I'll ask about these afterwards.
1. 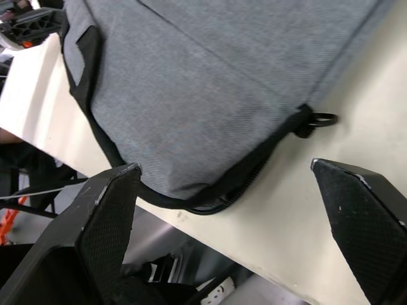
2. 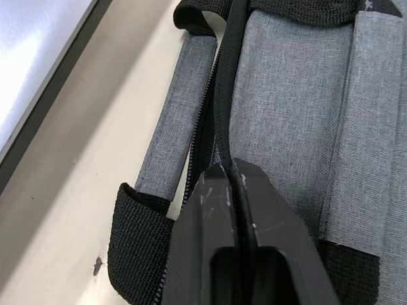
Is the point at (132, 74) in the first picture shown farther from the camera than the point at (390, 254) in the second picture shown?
yes
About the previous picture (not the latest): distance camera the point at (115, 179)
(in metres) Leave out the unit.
0.077
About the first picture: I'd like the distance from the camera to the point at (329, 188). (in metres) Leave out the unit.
0.091
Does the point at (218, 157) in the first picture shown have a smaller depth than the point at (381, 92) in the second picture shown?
no
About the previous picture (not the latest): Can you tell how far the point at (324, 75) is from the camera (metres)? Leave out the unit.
0.103
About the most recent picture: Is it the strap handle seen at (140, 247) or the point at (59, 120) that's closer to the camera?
strap handle seen at (140, 247)
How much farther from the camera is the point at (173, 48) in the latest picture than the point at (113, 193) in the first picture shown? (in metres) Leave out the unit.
0.072
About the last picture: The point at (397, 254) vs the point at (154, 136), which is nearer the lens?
point at (397, 254)
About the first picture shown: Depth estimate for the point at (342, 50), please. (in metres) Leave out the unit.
0.099
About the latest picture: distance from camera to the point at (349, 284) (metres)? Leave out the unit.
0.081
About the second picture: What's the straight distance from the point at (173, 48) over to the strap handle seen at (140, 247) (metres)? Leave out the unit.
0.106
